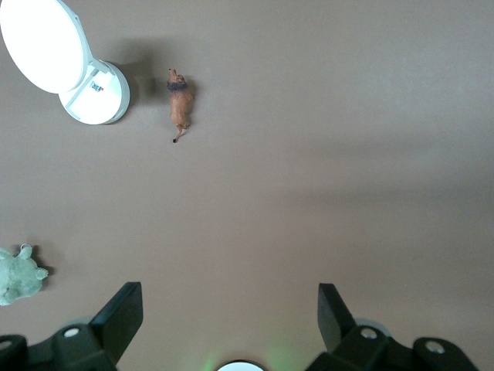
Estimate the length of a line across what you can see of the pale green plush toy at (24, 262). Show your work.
Real span: about 11.1 cm
Opposite edges: (24, 244), (24, 297)
Apparent span = 297 - 244 = 53 px
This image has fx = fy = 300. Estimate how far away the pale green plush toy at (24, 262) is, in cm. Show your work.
Depth = focal length * real span / apparent span = 300 * 11.1 / 53 = 62.8 cm
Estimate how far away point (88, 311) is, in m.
0.68
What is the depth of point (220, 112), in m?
0.57
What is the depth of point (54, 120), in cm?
58.1
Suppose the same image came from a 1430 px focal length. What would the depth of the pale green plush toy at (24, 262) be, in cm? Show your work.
Depth = focal length * real span / apparent span = 1430 * 11.1 / 53 = 299.5 cm
